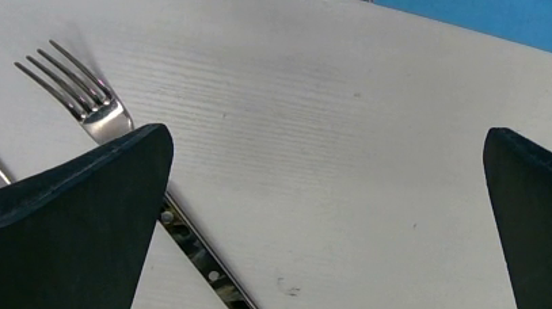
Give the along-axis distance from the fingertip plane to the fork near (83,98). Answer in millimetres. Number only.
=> 86
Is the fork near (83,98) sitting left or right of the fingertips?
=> left
